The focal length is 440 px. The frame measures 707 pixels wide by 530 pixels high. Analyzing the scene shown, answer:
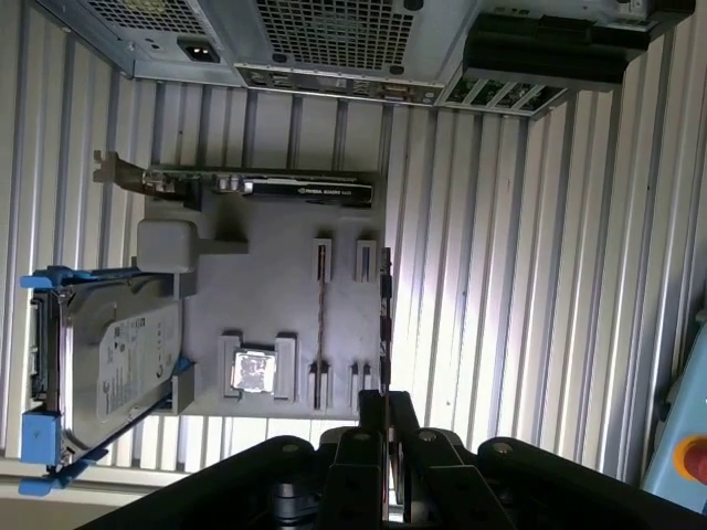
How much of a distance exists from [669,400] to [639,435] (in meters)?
0.05

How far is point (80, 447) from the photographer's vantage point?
0.795 feet

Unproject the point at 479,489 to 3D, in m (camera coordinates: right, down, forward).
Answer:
(0.024, 0.042, 0.084)

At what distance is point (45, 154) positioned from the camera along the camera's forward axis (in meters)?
0.37

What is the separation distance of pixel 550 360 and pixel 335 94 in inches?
11.71

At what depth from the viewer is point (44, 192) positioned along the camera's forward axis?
0.37m

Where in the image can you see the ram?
(384,320)

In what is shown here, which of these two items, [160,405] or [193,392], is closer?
[160,405]

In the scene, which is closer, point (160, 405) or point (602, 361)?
point (160, 405)

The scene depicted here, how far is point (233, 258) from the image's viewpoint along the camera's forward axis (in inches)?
14.56

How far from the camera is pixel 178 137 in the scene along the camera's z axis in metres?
0.37

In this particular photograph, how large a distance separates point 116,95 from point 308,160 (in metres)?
0.17

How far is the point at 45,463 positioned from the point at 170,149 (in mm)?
252

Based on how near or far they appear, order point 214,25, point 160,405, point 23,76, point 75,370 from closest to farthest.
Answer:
point 75,370, point 214,25, point 160,405, point 23,76

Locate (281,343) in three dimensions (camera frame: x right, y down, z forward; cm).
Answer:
(-6.1, 6.2, 36.7)

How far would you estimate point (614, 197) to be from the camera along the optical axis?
0.38 metres

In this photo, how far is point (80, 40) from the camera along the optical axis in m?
0.30

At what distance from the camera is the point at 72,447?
23.8 centimetres

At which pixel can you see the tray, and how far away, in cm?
[276,299], 37.3 cm
